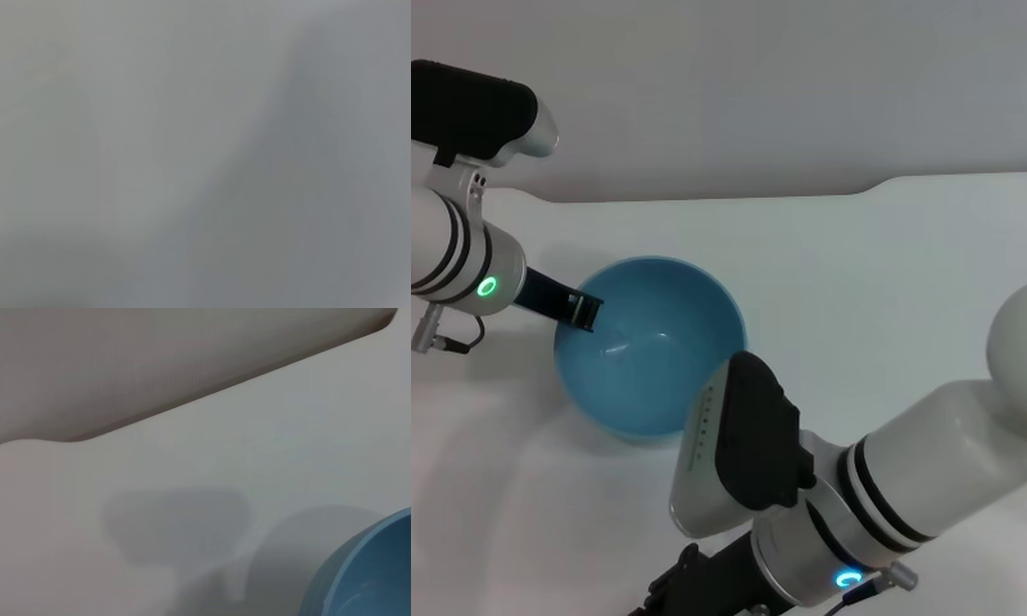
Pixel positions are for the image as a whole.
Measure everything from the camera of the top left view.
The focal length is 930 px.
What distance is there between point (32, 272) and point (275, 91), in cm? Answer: 11.5 cm.
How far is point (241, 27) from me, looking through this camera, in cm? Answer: 39.1 cm.
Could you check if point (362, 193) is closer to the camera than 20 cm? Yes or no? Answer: No.
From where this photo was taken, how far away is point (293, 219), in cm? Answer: 31.9 cm.
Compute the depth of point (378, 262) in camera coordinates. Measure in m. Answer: 0.298 m.
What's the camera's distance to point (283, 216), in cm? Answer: 32.2 cm.
